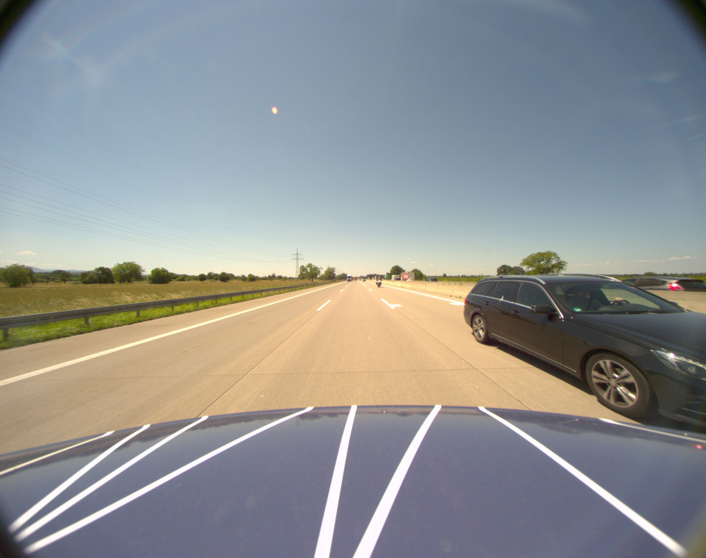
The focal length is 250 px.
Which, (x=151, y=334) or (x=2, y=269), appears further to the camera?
(x=2, y=269)

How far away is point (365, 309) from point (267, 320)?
16.3 ft

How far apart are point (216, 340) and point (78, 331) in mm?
5429

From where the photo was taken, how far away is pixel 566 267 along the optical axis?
76158mm

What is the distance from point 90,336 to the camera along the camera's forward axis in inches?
322

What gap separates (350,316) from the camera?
10.9m

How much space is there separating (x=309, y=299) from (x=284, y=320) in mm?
10289

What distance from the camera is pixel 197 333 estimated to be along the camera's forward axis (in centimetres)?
811

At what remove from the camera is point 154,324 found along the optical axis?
10.2 metres

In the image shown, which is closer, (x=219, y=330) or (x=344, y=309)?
(x=219, y=330)

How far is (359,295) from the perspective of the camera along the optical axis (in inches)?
925

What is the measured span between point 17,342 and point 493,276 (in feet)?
216

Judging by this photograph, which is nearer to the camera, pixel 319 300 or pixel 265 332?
pixel 265 332

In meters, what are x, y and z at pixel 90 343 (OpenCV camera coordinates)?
(-7.69, 1.79, 7.21)

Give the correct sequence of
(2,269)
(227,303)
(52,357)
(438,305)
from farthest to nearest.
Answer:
(2,269) > (227,303) > (438,305) > (52,357)

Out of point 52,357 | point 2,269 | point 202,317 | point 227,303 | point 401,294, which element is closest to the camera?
point 52,357

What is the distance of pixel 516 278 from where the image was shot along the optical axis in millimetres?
47791

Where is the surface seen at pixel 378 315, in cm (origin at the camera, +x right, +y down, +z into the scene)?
(107, 147, 1087)

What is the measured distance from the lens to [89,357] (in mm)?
5793

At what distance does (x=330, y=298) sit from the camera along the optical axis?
69.1ft

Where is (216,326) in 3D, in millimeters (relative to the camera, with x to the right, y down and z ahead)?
(-5215, 1688, 9394)

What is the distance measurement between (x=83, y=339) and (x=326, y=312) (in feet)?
27.4

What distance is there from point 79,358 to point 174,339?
1955 millimetres
